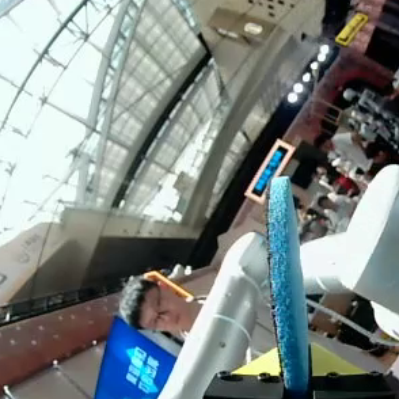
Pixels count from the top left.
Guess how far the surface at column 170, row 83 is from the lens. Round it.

About 221 in.

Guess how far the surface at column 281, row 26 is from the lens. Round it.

About 212 in.

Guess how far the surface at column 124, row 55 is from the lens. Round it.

About 176 in.

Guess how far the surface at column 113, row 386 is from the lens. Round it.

About 51 in.

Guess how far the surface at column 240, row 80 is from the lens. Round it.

About 245 in.

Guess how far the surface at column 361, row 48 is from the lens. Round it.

About 184 in.

